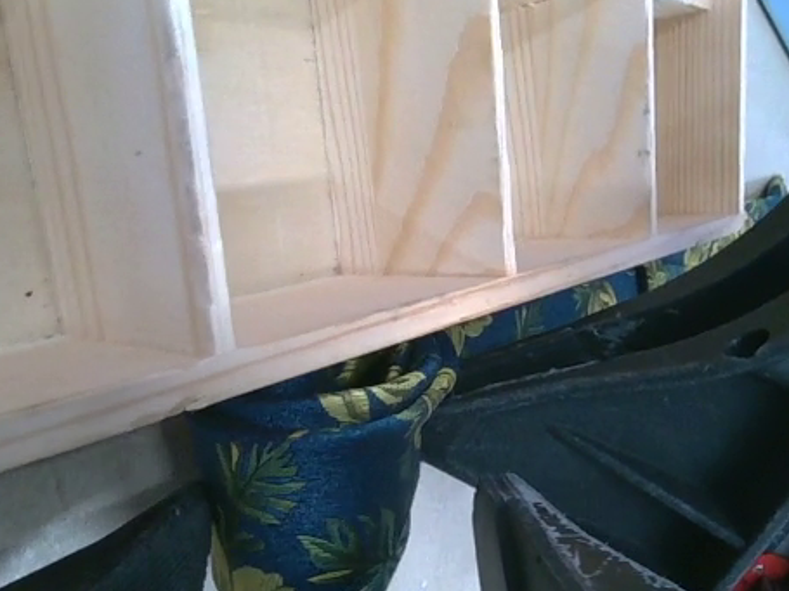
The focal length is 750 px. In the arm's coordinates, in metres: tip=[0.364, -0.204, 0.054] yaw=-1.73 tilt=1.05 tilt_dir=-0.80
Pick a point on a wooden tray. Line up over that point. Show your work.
Wooden tray: at (73, 181)
Spot straight below the gripper: (355, 491)
Gap right in the picture ≈ -0.045 m
Gap up in the picture ≈ 0.059 m
Picture right, in the arm's axes = (cos(yaw), sin(yaw)) = (cos(-1.73), sin(-1.73)) = (-0.159, -0.987)
Picture up, in the arm's axes = (-sin(yaw), cos(yaw)) = (0.987, -0.159)
Move = gap right × picture right + gap up × picture up = -0.045 × (-0.159, -0.987) + 0.059 × (0.987, -0.159) = (0.065, 0.035) m
Goal = tip + move = (0.364, -0.204) + (0.065, 0.035) = (0.429, -0.169) m
Distance to move = √(0.065² + 0.035²) = 0.074 m
Lined up to begin with (within 0.02 m)? 0.074 ≥ 0.02, so no
